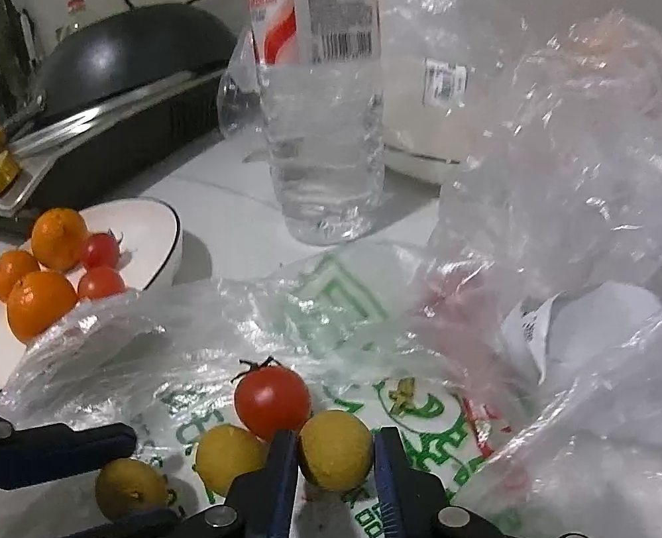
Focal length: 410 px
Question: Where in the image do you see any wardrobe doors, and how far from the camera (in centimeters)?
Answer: I can't tell, because I don't see any wardrobe doors.

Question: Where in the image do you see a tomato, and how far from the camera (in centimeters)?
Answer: (x=272, y=399), 13.3 cm

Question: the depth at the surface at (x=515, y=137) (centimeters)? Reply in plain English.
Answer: The camera is 13.0 cm from the surface at (x=515, y=137).

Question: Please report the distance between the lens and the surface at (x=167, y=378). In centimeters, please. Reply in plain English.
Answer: Approximately 16.3 cm.

